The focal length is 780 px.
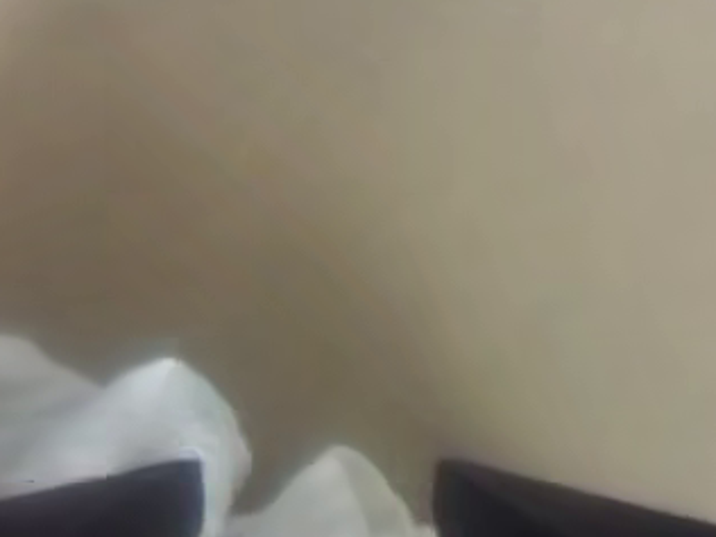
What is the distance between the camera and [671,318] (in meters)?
0.229

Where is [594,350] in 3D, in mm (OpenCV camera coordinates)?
(73, 25, 230)

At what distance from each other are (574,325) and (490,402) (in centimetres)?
3.6

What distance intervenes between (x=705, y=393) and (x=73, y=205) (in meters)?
0.267

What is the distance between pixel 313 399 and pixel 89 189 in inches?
6.22

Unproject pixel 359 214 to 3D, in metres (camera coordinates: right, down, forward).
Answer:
(0.000, -0.020, 0.284)

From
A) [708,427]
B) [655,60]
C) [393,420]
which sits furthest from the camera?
[655,60]

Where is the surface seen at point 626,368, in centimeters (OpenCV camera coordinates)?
(8.1, 3.0, 22.4)

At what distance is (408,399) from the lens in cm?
23.8

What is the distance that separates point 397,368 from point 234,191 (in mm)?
108

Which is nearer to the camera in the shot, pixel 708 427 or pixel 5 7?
pixel 708 427

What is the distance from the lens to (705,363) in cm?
21.7

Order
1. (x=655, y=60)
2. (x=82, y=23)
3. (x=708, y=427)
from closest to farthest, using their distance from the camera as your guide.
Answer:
1. (x=708, y=427)
2. (x=655, y=60)
3. (x=82, y=23)

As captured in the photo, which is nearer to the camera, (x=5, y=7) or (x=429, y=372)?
(x=429, y=372)

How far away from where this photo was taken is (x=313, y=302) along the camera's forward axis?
26.8cm

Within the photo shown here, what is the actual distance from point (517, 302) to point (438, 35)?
138 millimetres

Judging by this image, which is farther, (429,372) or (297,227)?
(297,227)

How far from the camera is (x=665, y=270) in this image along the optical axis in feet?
0.781

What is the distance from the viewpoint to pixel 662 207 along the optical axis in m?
0.251

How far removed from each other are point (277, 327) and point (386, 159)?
7.8cm

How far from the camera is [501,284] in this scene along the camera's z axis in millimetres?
252

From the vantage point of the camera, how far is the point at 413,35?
331 mm

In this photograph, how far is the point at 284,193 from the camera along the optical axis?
11.80 inches
